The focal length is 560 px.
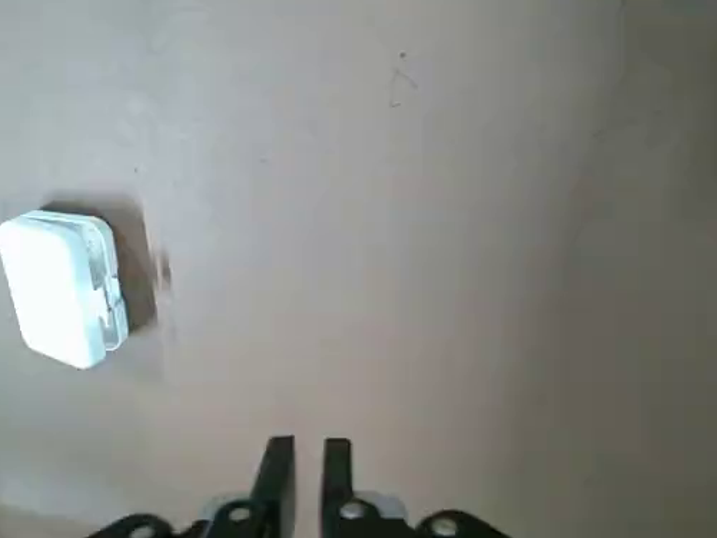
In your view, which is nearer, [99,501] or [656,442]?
[656,442]

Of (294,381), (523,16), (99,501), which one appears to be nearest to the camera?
(523,16)

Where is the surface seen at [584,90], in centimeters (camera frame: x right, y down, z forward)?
(12.5, -9.9, 30.9)

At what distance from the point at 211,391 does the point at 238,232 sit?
5.90 inches

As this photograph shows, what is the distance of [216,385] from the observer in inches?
17.85

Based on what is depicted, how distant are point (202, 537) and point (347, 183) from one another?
27.7 centimetres

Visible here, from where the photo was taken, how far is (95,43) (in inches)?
13.66

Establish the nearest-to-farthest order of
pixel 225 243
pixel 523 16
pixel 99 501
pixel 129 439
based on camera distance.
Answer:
pixel 523 16
pixel 225 243
pixel 129 439
pixel 99 501

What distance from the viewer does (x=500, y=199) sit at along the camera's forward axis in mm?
344

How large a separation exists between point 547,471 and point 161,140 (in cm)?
37.4

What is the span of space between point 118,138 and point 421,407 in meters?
0.293

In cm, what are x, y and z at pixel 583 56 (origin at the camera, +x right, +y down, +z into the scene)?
(12.1, -11.5, 30.2)

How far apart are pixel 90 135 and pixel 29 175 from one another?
0.067 metres

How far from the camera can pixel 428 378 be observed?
1.349 ft

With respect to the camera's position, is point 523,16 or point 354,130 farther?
point 354,130

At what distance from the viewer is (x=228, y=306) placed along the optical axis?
417 mm

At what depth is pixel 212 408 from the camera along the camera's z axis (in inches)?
18.28

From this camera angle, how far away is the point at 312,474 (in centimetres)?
47.6

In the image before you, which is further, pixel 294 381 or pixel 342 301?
pixel 294 381

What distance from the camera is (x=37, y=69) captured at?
36.2cm

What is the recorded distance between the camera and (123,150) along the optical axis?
0.376 metres

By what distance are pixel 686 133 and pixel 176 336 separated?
1.228ft

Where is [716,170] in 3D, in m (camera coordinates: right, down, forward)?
(0.201, -0.055, 0.315)
